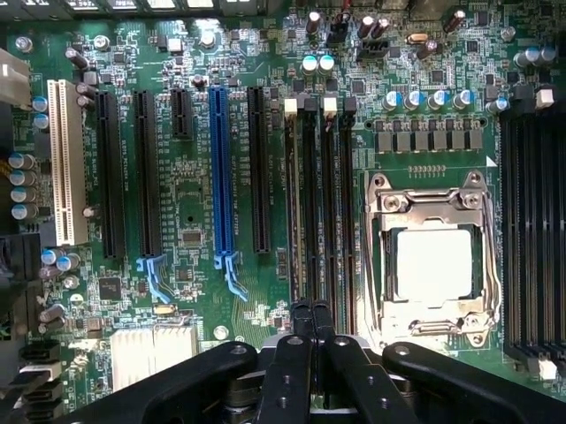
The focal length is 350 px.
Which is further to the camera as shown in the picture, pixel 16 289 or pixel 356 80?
pixel 356 80

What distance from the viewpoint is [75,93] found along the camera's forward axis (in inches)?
7.20

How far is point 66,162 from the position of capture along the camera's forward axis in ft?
0.58

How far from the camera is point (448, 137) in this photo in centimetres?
19.4

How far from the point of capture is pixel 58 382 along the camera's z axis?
0.635 ft

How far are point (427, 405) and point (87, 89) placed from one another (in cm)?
20.5

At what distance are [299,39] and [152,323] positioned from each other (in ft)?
0.59

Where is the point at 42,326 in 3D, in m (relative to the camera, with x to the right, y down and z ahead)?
(-0.128, 0.059, 0.183)

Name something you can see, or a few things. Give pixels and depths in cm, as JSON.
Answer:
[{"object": "processor socket", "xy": [434, 260], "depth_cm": 19.3}]

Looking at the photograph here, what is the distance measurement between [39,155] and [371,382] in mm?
202

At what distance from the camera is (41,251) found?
191mm

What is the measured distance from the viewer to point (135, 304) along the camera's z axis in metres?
0.20

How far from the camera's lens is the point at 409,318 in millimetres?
196

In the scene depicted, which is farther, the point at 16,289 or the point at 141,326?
the point at 141,326

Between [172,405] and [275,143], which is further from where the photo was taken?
[275,143]

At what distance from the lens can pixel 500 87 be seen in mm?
198

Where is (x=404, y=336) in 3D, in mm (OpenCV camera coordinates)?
(70, 69, 198)

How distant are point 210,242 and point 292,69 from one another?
10.7cm
